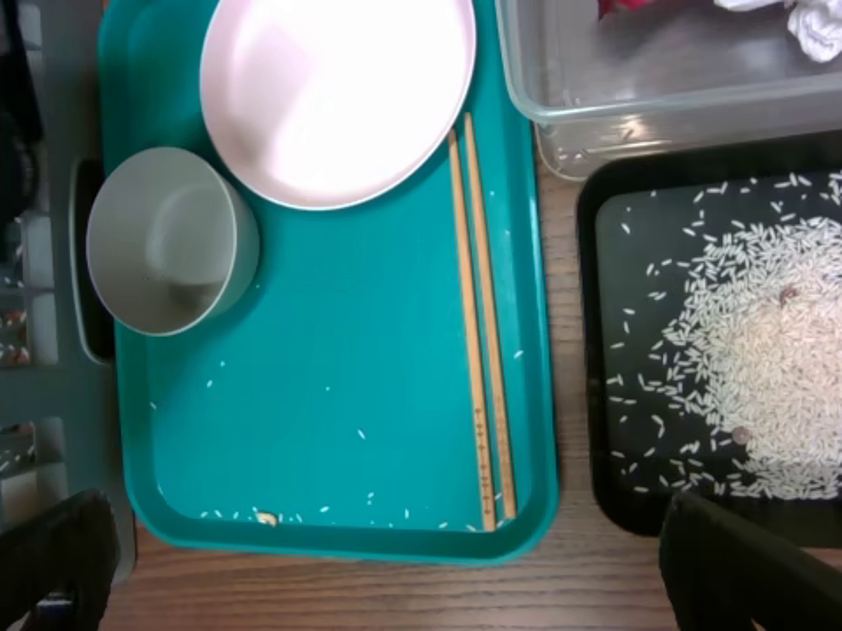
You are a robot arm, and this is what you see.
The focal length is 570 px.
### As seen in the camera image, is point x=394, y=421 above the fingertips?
Yes.

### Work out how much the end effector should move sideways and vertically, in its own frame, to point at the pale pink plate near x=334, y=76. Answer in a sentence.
Shift 1.4 inches to the left and 2.3 inches up.

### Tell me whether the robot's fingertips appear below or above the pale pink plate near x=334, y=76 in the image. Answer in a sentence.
The robot's fingertips appear below the pale pink plate near x=334, y=76 in the image.

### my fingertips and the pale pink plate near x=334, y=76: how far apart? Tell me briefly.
approx 13.0 inches

